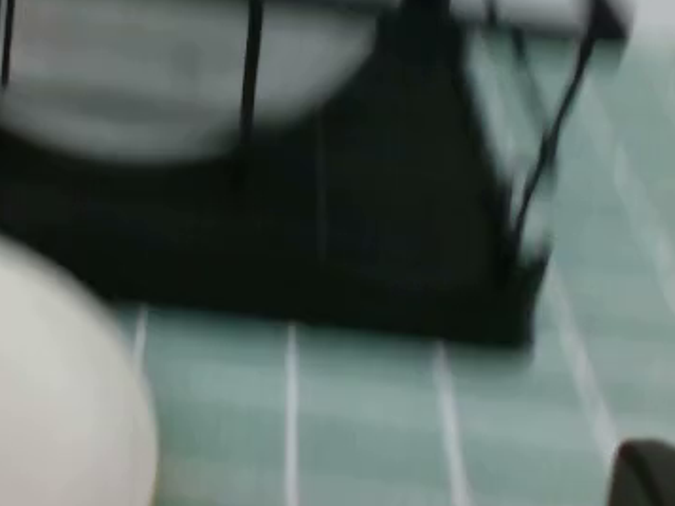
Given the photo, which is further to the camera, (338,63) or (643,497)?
(338,63)

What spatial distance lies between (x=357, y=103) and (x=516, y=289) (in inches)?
5.10

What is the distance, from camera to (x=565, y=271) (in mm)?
459

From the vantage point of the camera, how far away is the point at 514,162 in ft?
1.66

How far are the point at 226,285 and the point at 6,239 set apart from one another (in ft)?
0.25

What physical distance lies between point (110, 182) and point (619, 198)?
0.735ft

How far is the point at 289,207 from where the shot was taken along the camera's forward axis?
0.43 meters

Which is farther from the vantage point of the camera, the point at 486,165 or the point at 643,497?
the point at 486,165

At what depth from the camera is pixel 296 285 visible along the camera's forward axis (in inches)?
15.52

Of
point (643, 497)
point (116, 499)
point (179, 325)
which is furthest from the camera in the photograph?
point (179, 325)

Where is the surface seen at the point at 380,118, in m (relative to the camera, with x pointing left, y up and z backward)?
(-0.018, 0.058, -0.492)

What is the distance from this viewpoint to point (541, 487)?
369mm

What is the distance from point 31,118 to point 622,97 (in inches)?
11.85

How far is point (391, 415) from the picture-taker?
37.7 cm

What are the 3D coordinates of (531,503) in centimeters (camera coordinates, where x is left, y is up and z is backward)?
(-5.9, -7.6, -36.3)

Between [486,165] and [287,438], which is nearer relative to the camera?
[287,438]

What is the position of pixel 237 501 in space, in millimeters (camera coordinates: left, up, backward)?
(29, -72, -336)

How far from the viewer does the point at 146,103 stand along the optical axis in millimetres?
416

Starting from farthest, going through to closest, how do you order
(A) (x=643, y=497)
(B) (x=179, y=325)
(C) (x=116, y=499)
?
(B) (x=179, y=325) → (C) (x=116, y=499) → (A) (x=643, y=497)

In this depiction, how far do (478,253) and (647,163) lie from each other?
0.14 meters

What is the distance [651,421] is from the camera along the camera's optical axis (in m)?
0.40

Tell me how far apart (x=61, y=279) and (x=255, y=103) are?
3.73 inches

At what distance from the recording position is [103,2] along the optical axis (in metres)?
0.40
